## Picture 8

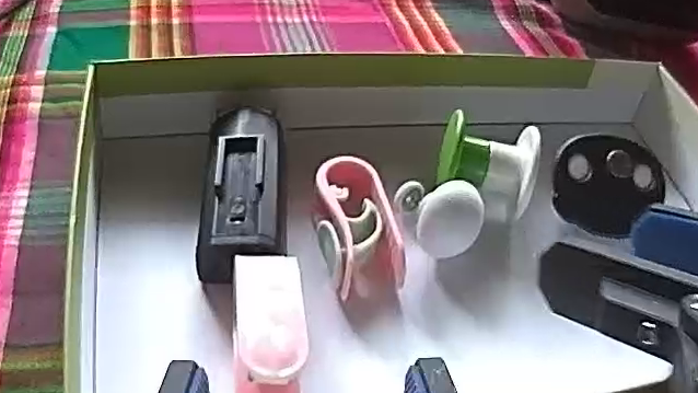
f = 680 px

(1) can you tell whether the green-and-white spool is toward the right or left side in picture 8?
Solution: Right.
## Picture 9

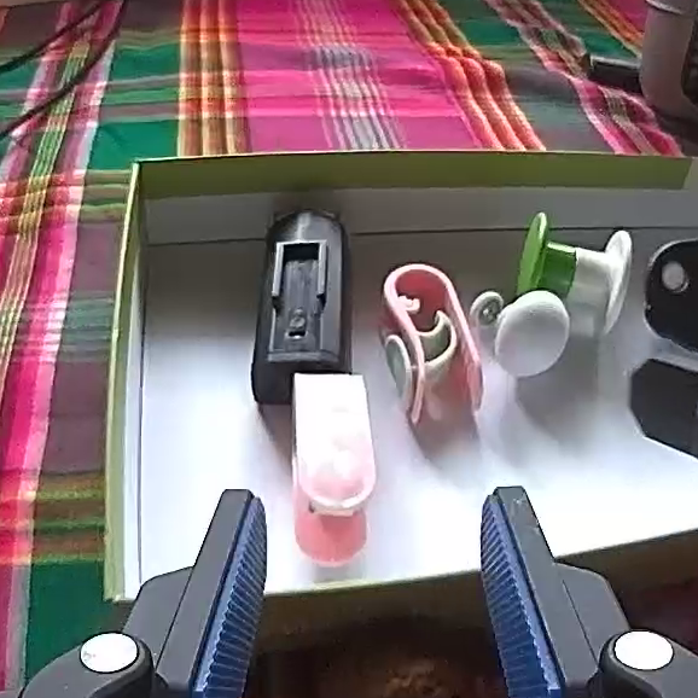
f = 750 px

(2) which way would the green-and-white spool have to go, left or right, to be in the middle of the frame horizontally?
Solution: Left.
